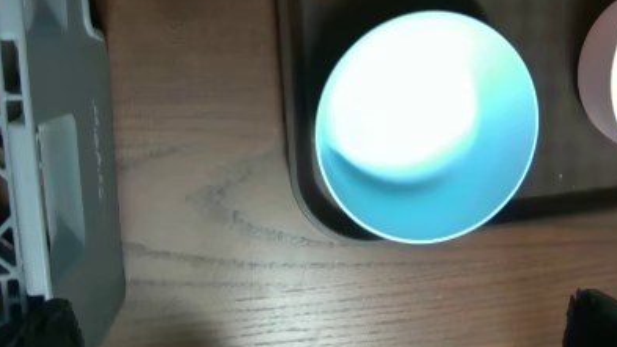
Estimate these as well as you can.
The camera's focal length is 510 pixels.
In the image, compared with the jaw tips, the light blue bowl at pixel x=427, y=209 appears higher.
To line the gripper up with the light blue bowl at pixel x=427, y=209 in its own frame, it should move 2.6 inches right and 3.5 inches down.
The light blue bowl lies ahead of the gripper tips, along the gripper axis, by 6.8 inches.
